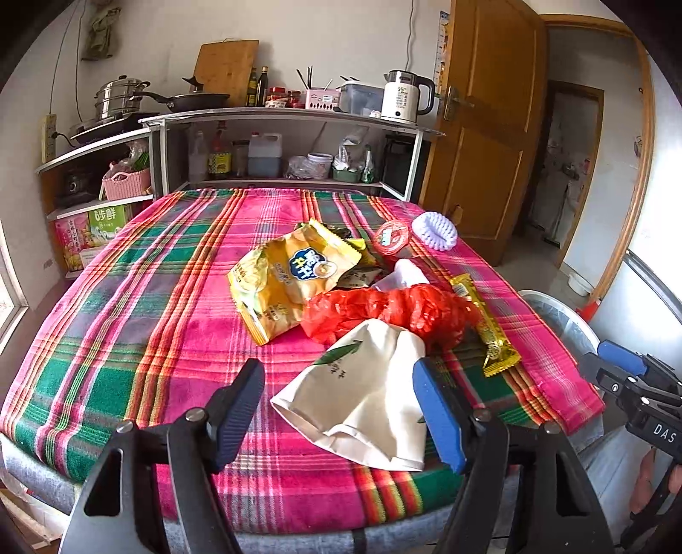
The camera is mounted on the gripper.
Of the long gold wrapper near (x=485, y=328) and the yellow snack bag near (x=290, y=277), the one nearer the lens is the long gold wrapper.
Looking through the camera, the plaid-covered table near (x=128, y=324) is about 17.4 cm away.
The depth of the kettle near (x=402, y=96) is 77.5 cm.
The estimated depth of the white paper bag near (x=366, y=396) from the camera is 14.9 cm.
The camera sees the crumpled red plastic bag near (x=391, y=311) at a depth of 17.7 cm.
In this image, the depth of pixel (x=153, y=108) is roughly 75.1 cm.
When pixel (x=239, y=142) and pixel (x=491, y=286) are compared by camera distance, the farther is pixel (x=239, y=142).
